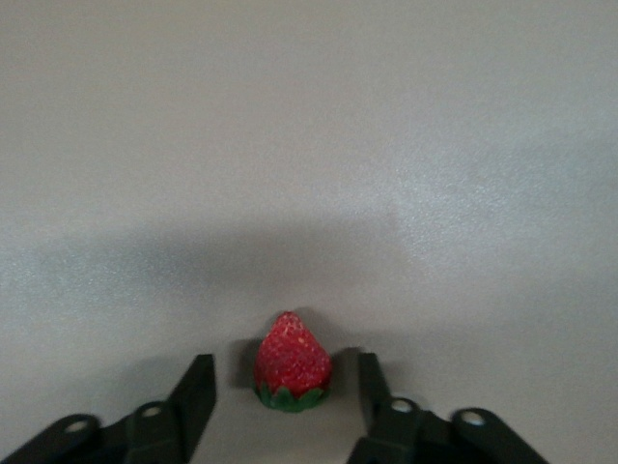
Work out how far the strawberry is from the camera's viewpoint. Roughly 144 millimeters.
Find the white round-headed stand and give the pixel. Not in this picture.
I'd like the distance from the camera to the spot at (458, 399). Roughly 161 millimeters.
camera to the spot at (530, 161) distance pls Roughly 161 millimeters.
